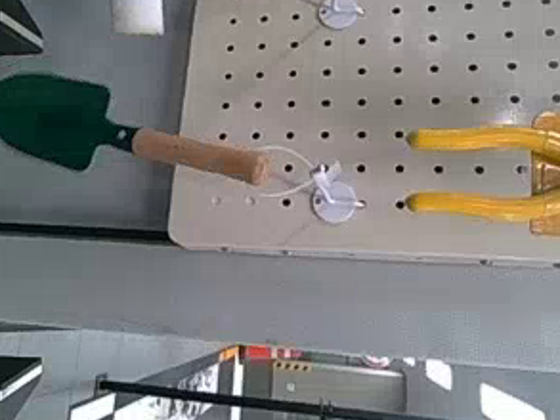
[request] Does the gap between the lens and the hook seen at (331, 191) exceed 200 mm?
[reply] yes
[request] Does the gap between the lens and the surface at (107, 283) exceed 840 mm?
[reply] no
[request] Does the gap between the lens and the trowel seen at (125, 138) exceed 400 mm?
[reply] no
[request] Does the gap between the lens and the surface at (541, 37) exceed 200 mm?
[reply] yes
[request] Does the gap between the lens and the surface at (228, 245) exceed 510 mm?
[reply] no
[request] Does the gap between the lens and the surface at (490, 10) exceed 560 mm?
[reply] no
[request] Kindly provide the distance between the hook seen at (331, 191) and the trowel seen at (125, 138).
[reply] 159 mm
